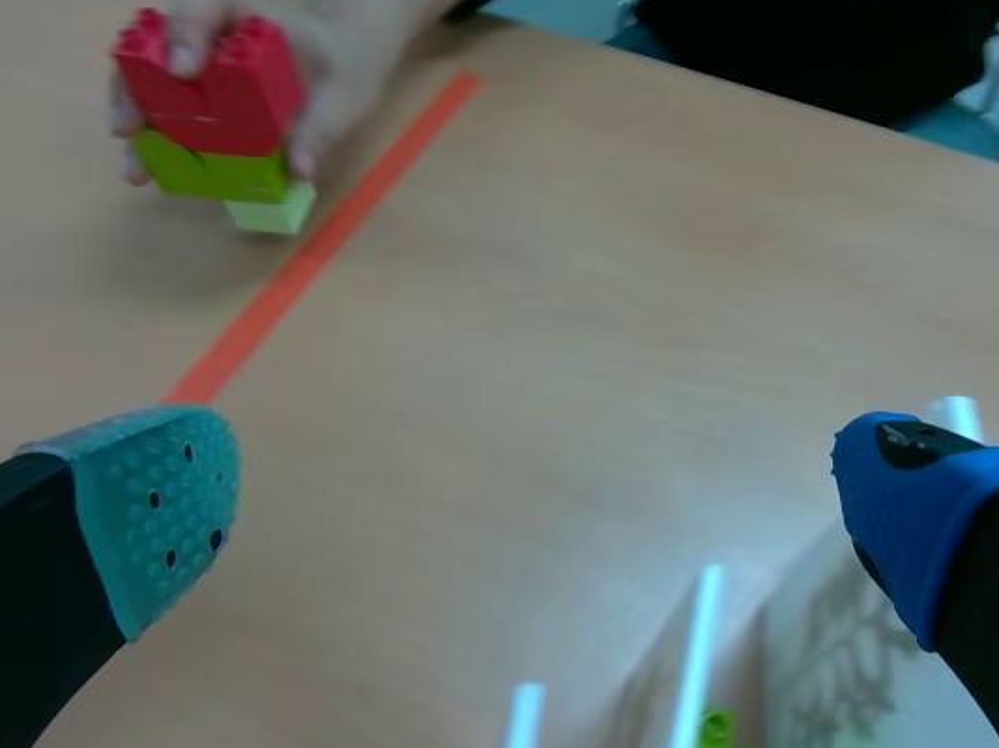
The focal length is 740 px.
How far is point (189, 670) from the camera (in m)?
0.277
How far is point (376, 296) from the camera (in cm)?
40.1
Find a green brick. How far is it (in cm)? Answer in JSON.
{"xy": [285, 215], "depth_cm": 38.6}
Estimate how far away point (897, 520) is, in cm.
9.8
